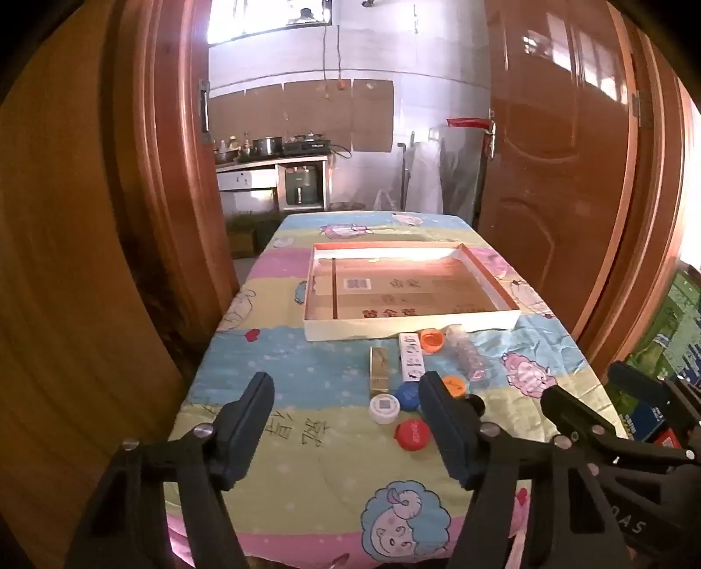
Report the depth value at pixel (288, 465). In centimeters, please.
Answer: Approx. 20.3 cm
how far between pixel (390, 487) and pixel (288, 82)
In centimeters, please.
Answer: Approx. 247.9 cm
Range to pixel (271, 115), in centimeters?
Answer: Approx. 175.1 cm
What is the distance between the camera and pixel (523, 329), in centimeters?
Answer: Approx. 33.7 cm
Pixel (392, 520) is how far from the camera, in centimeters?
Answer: Approx. 16.1 cm
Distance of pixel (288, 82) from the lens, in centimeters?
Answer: Approx. 158.3 cm
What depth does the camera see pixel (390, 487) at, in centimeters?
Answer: Approx. 18.7 cm
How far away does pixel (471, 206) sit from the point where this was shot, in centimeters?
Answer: Approx. 133.4 cm
